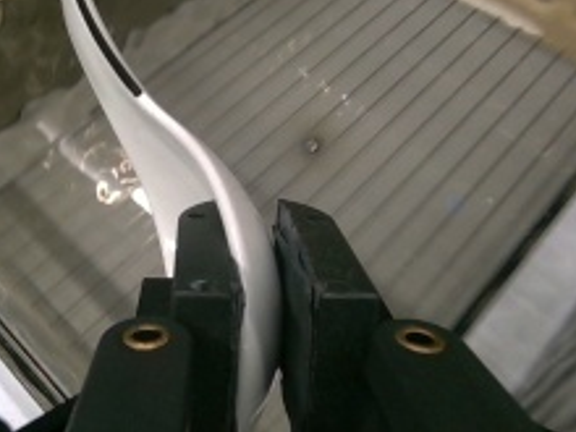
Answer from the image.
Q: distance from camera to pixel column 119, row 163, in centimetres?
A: I'd estimate 21.2 cm.
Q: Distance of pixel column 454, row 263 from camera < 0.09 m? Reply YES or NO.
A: NO.
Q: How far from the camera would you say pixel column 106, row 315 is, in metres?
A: About 0.185 m from the camera.
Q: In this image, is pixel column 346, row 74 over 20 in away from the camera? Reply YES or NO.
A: NO.
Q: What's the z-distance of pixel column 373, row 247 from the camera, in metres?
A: Around 0.204 m.
